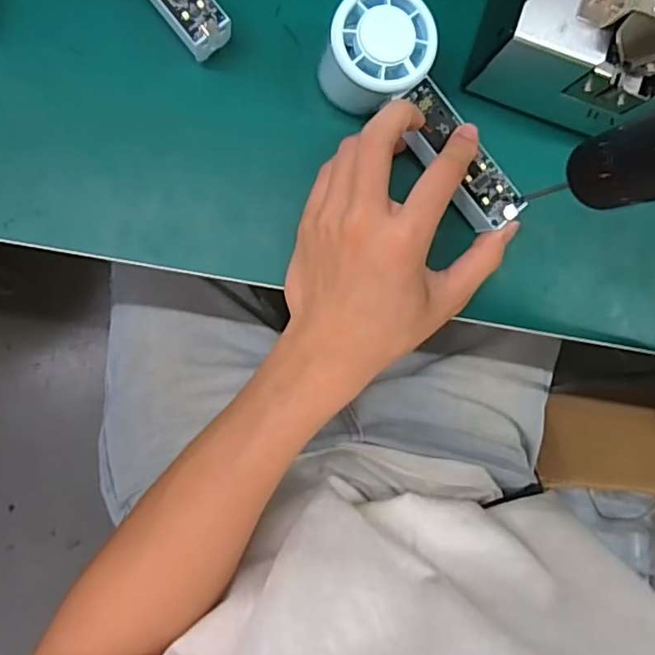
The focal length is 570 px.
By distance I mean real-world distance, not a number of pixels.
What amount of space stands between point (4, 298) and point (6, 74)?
0.819 m

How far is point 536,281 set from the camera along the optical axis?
0.366m

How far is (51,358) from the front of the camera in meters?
1.045

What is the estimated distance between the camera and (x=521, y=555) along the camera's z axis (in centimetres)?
38.5

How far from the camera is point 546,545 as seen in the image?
1.313 feet

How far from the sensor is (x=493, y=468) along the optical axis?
0.537 metres

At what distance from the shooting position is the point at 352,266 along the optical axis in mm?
301

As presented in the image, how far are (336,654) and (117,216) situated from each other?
260 mm

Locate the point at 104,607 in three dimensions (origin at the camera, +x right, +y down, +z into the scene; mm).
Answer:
(-124, 151, 331)

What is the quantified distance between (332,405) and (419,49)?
0.663ft

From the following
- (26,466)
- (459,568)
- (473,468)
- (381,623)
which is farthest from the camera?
(26,466)

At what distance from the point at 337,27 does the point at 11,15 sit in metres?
0.210

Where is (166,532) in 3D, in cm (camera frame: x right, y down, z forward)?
(-9.1, 11.2, 33.3)

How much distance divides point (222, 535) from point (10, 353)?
0.874 meters

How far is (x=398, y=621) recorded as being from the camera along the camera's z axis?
32.5 centimetres

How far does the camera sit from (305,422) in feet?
1.095

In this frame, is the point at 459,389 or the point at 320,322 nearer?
the point at 320,322

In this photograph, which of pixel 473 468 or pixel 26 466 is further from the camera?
pixel 26 466

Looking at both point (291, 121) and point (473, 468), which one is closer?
point (291, 121)

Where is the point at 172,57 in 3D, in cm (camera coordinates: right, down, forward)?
(-9.7, -16.8, 33.1)

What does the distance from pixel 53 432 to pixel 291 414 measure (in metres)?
0.863

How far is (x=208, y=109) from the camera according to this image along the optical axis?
33.7 centimetres

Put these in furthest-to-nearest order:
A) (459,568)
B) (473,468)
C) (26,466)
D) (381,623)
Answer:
(26,466) → (473,468) → (459,568) → (381,623)
